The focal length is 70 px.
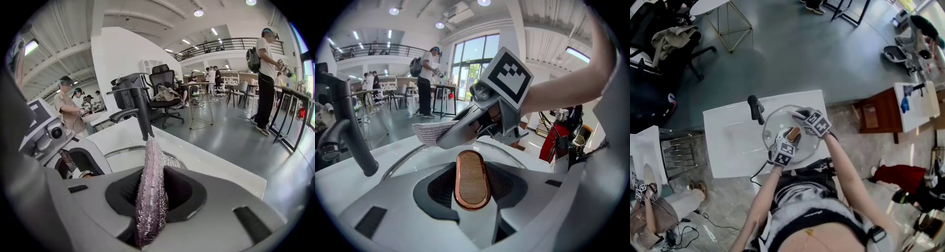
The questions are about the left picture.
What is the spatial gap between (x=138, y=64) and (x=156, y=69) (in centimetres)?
147.7

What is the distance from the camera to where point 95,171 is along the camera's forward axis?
0.249 feet

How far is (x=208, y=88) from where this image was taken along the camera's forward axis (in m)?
3.279

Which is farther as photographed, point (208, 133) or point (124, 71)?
point (124, 71)

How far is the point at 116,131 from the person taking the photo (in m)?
0.394

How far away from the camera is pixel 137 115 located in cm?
22.6

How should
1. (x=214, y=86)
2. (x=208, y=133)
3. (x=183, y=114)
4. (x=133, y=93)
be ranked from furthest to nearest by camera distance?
1. (x=214, y=86)
2. (x=183, y=114)
3. (x=208, y=133)
4. (x=133, y=93)

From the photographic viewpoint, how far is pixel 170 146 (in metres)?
0.209

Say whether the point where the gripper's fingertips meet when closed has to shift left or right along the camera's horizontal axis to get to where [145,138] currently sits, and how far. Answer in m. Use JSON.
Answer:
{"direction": "left", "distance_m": 0.042}

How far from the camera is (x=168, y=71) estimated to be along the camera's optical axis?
1.255 metres

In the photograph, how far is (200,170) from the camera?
125 millimetres

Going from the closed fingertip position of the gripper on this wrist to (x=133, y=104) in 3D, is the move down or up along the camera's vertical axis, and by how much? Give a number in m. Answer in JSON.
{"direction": "up", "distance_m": 0.122}

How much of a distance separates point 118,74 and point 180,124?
7.545 ft

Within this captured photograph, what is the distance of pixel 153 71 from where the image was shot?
4.301ft

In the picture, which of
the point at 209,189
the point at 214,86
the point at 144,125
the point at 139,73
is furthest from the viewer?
the point at 214,86

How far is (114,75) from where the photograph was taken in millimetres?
1733

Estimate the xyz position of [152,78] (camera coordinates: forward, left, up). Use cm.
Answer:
(136.2, 12.8, 101.4)

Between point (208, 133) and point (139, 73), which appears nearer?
point (208, 133)

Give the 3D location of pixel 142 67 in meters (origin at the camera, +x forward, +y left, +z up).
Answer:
(2.168, 0.565, 2.118)

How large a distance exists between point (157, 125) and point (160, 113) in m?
0.407

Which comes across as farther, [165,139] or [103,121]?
[103,121]

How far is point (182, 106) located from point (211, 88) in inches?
103.62

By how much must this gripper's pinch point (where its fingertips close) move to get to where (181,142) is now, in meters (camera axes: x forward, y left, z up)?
(0.103, -0.075, 0.010)

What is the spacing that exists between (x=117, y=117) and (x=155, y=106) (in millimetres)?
1075

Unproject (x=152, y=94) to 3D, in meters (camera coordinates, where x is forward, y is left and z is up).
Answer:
(1.408, 0.134, 0.660)

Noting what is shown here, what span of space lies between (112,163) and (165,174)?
0.184m

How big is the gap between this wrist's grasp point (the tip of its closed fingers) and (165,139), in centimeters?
13.8
